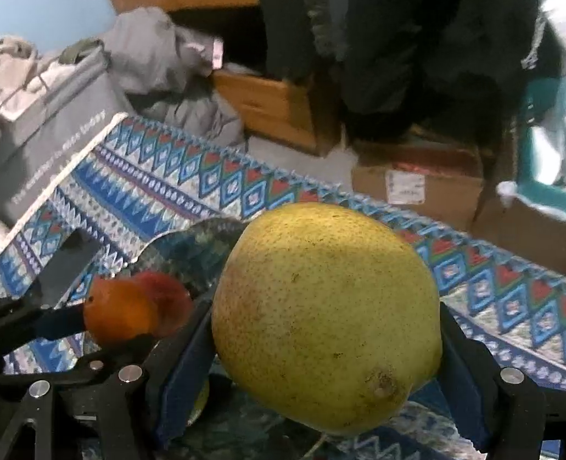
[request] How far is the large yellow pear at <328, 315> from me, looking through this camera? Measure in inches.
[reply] 3.3 in
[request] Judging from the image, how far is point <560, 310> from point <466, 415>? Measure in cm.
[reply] 23.9 cm
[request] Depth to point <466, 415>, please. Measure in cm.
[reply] 6.8 cm
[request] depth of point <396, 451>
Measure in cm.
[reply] 19.1 cm
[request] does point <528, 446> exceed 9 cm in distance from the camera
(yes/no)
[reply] no
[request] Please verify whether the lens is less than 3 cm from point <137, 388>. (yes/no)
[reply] no
